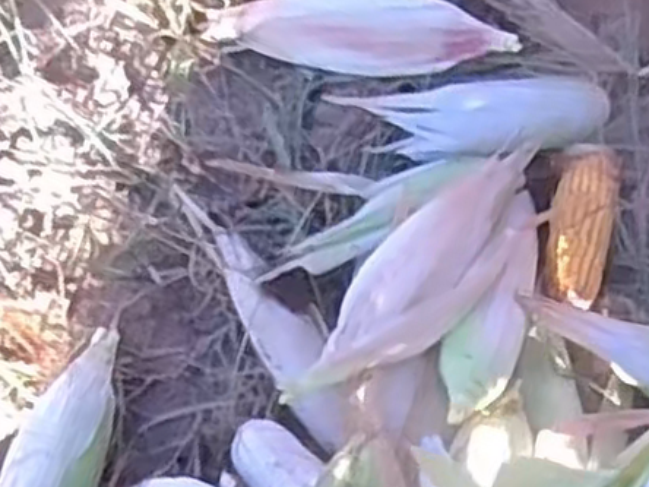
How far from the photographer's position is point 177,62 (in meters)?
0.943

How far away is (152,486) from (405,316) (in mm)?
230

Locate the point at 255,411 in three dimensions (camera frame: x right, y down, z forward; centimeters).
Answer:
(-5.5, 13.5, 82.1)

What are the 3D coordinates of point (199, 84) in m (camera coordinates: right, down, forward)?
(-0.113, -0.145, 0.939)

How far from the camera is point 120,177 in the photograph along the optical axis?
88.1 cm

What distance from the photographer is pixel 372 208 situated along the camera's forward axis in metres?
0.853

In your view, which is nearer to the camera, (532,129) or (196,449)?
(196,449)

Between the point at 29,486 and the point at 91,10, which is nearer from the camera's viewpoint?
the point at 29,486

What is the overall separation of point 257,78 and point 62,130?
185 millimetres

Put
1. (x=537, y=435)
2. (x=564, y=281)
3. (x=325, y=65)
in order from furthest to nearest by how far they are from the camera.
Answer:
(x=325, y=65) → (x=564, y=281) → (x=537, y=435)

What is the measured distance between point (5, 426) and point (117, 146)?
0.251 metres

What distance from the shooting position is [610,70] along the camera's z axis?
0.947 meters

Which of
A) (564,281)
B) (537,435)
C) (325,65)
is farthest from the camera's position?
(325,65)

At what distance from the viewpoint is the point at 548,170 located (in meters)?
0.921

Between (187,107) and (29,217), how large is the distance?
0.167 metres

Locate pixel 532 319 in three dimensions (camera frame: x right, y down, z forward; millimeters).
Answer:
(167, 61, 807)

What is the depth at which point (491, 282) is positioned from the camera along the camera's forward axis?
2.609ft

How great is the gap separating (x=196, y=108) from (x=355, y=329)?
285 mm

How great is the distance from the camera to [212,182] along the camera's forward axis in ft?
2.953

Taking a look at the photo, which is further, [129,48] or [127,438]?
[129,48]

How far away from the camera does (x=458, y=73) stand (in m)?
0.911

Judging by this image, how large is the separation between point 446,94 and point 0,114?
1.306 feet

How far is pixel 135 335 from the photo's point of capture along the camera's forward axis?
82.8 cm
